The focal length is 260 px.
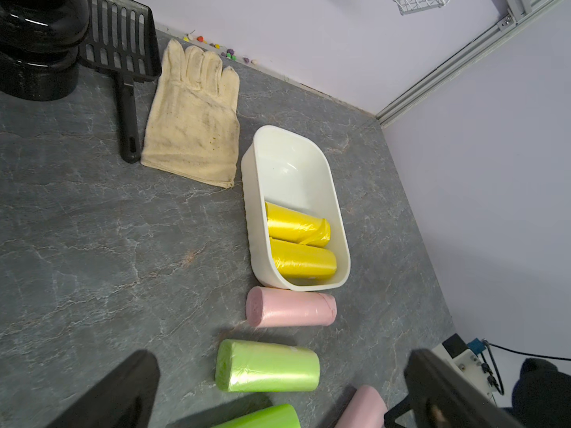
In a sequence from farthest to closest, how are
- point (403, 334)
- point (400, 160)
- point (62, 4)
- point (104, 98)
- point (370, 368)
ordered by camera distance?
point (400, 160), point (403, 334), point (370, 368), point (104, 98), point (62, 4)

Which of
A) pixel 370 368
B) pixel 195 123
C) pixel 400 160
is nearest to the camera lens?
pixel 195 123

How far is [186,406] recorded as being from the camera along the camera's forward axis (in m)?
0.280

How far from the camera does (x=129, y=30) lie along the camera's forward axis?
363 millimetres

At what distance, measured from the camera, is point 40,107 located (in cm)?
28.6

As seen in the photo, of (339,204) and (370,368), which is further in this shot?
(339,204)

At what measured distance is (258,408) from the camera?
0.326 metres

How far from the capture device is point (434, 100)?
0.800 m

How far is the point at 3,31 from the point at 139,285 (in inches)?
9.59

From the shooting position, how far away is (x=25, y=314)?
22.6 cm

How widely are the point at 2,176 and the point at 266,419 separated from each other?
35.5 centimetres

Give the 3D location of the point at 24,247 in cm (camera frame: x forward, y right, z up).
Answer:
(24.0, -24.5, -2.9)

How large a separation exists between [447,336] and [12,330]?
0.818 m

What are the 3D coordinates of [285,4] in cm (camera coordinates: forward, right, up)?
(49.0, -0.1, 36.3)

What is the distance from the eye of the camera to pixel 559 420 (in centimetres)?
18.4

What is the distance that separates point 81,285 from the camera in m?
0.257

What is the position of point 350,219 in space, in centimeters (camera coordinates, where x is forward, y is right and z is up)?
(59.0, 14.1, -1.2)

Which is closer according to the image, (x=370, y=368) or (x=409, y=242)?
(x=370, y=368)

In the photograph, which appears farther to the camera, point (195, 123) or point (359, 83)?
point (359, 83)

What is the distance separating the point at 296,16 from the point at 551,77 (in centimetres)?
60.8

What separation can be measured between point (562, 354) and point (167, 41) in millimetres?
1002

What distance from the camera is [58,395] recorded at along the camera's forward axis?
223 millimetres

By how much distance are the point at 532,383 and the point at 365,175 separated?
1.784 feet
